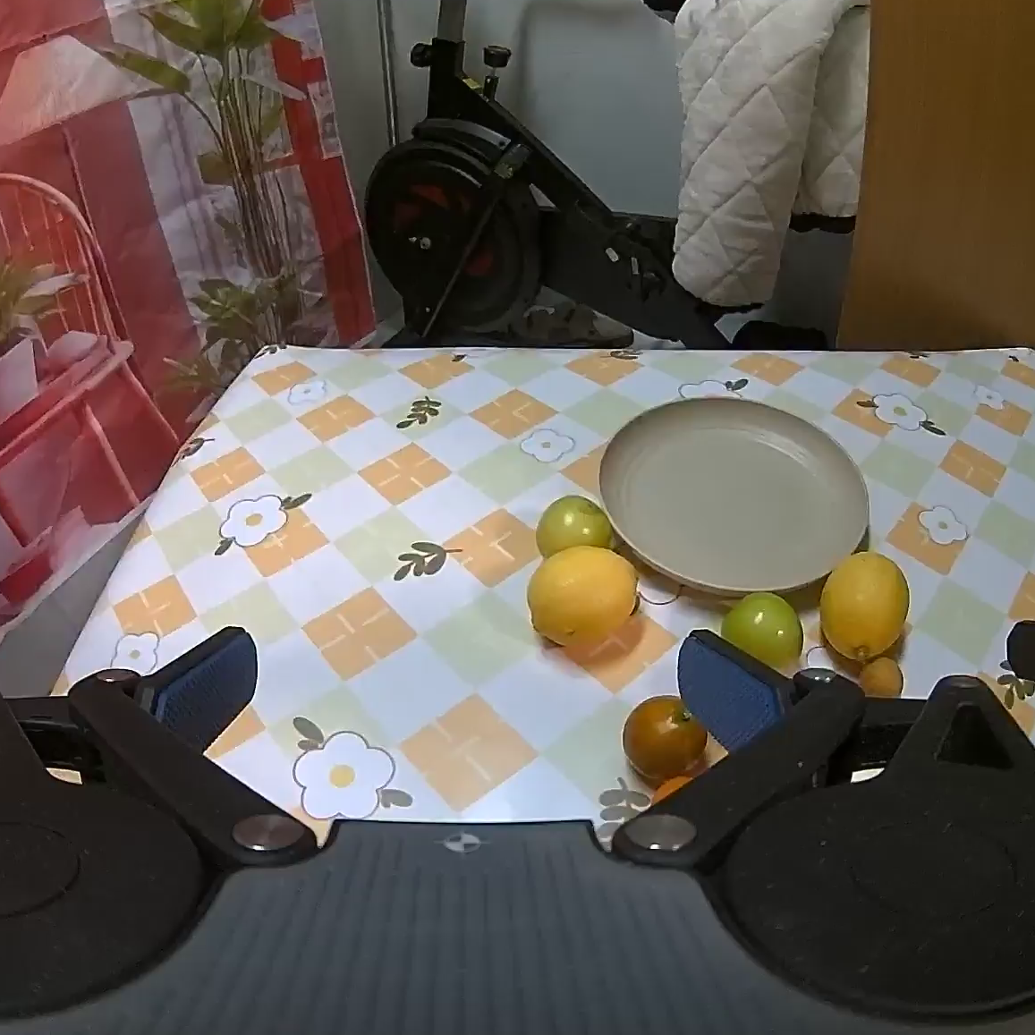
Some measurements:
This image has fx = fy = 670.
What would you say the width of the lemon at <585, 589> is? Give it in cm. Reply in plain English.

Something like 6 cm.

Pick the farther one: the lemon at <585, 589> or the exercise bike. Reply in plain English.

The exercise bike, by depth.

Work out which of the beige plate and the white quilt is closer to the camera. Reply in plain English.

It looks like the beige plate is nearer.

